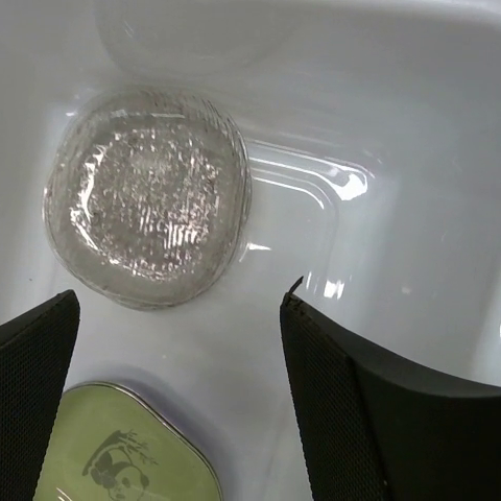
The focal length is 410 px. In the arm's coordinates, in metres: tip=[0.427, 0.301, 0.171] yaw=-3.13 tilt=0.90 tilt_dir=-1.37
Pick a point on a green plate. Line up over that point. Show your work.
Green plate: pixel (127, 459)
Going straight down, the gripper lands at: (235, 278)
Offset right in the picture ≈ -0.079 m
Offset up in the picture ≈ -0.137 m
Picture right, in the arm's axes = (cos(yaw), sin(yaw)) = (cos(-3.13), sin(-3.13)) = (-1.000, -0.012)
Picture up, in the arm's axes = (-sin(yaw), cos(yaw)) = (0.012, -1.000)
Move = offset right * picture right + offset up * picture up = -0.079 * (-1.000, -0.012) + (-0.137) * (0.012, -1.000) = (0.077, 0.138) m
Target = tip + move = (0.427, 0.301) + (0.077, 0.138) = (0.504, 0.439) m
Distance to move = sqrt(0.077^2 + 0.138^2) = 0.158 m
Already lined up (within 0.02 m)? 0.158 >= 0.02, so no
